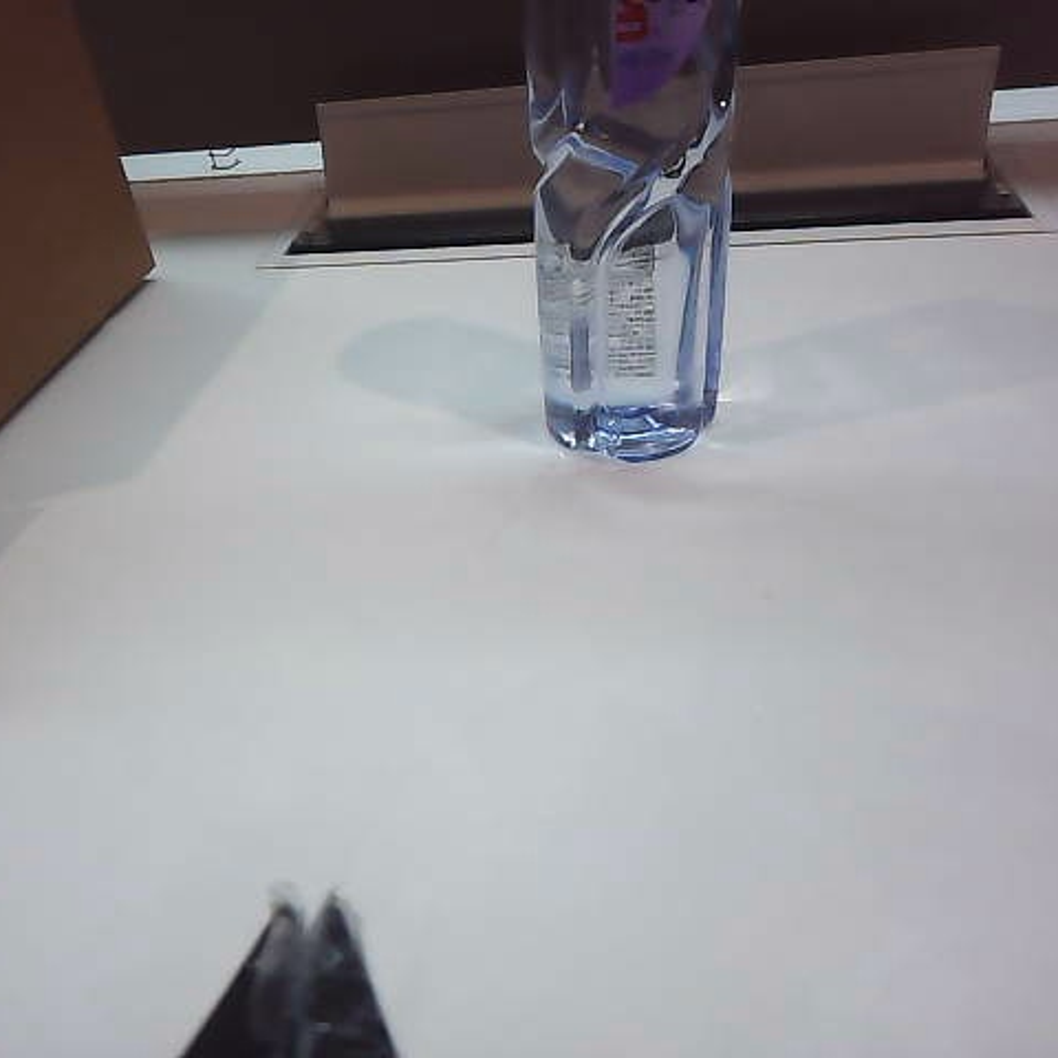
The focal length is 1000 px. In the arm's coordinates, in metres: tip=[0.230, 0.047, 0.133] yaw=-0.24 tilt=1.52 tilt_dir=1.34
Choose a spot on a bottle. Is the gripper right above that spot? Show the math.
Bottle: pixel (627, 243)
Spot straight below the gripper: below the picture
Gap right in the picture ≈ 0.068 m
Gap up in the picture ≈ 0.250 m
Picture right, in the arm's axes = (cos(yaw), sin(yaw)) = (cos(-0.24), sin(-0.24)) = (0.971, -0.238)
Picture up, in the arm's axes = (-sin(yaw), cos(yaw)) = (0.238, 0.971)
Move = gap right × picture right + gap up × picture up = 0.068 × (0.971, -0.238) + 0.250 × (0.238, 0.971) = (0.126, 0.227) m
Goal = tip + move = (0.230, 0.047) + (0.126, 0.227) = (0.356, 0.274) m
Distance to move = √(0.126² + 0.227²) = 0.260 m
Lined up (within 0.02 m)? 0.260 ≥ 0.02, so no
